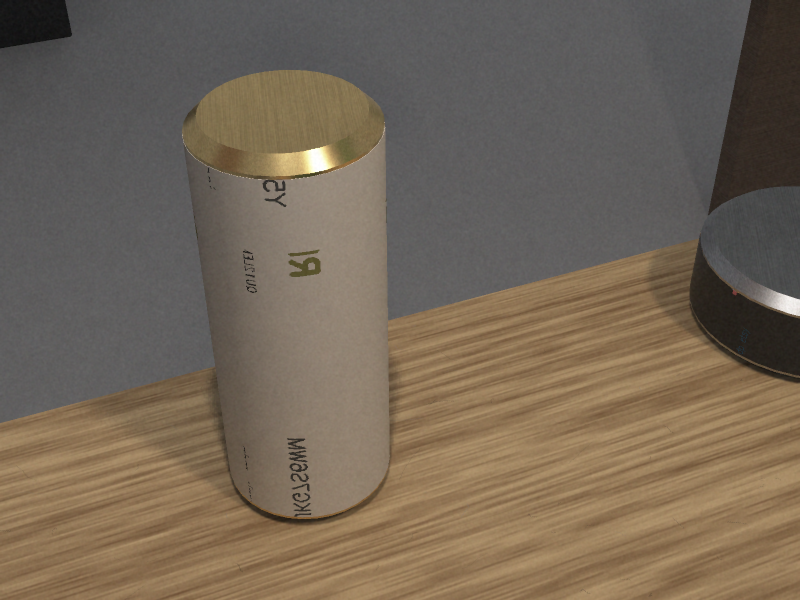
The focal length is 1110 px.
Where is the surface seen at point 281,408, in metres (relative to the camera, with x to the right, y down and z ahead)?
(-0.034, 0.031, 0.319)

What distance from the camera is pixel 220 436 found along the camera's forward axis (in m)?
0.382

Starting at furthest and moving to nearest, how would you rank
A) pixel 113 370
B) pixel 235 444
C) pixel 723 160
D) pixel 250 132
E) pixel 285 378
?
pixel 723 160 → pixel 113 370 → pixel 235 444 → pixel 285 378 → pixel 250 132

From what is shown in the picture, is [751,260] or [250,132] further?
[751,260]

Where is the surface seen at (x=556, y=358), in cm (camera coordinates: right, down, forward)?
(5.8, 2.2, 41.4)

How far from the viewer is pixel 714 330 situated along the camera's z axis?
0.414 meters

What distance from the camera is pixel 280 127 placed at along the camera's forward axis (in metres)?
0.281

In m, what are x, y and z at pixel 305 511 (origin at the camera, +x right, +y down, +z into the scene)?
(-0.029, 0.066, 0.346)

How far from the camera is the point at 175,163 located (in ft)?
6.005

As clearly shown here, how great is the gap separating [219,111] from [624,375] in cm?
19.1

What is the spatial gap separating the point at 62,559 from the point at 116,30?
6.722 ft

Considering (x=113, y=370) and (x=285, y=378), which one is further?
(x=113, y=370)

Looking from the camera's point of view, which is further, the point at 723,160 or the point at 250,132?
the point at 723,160

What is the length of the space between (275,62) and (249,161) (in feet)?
6.257

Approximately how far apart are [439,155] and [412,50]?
1.308 ft

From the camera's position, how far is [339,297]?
0.979 feet

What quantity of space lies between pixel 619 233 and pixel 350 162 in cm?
143.4

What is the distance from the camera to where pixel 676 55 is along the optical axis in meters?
2.137

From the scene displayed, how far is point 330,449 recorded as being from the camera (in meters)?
0.331

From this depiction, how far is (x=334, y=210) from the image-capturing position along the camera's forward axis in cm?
28.1

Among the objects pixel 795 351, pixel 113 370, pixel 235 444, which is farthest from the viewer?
pixel 113 370

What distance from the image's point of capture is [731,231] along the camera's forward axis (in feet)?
1.368

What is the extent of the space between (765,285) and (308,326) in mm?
179
